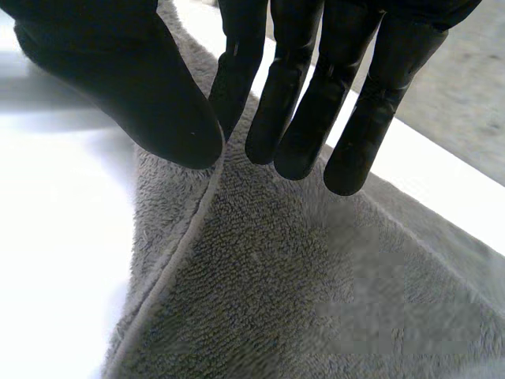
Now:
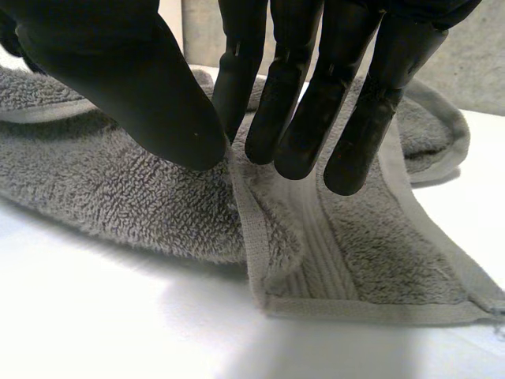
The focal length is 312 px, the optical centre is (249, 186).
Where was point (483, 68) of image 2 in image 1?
[456, 110]
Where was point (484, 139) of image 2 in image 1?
[425, 169]
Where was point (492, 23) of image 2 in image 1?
[477, 75]
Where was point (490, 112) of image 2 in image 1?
[448, 149]
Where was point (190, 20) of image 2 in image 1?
out of view
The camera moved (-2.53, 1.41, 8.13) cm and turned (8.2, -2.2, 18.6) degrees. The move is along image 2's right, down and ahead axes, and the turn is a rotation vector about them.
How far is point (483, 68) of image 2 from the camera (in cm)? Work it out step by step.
Same point in image 1: (456, 110)
Lens distortion: small
Corrected for the turn = (456, 110) rotated by (-8.2, 2.2, -18.6) degrees = (437, 92)
Parallax in x = 437 - 483 = -46 px
Pixels from centre = 437 - 249 = 188 px
Depth = (focal length · move right - pixels from centre · move ahead) / parallax = (312 · (-2.53) - 188 · 8.13) / (-46) = (-789.36 - 1528.44) / (-46) = -2317.8 / (-46) = 50.4 cm
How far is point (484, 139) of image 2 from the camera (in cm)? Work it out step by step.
Same point in image 1: (425, 169)
Lens distortion: small
Corrected for the turn = (425, 169) rotated by (-8.2, 2.2, -18.6) degrees = (431, 155)
Parallax in x = 431 - 484 = -53 px
Pixels from centre = 431 - 249 = 182 px
Depth = (focal length · move right - pixels from centre · move ahead) / parallax = (312 · (-2.53) - 182 · 8.13) / (-53) = (-789.36 - 1479.66) / (-53) = -2269.02 / (-53) = 42.8 cm
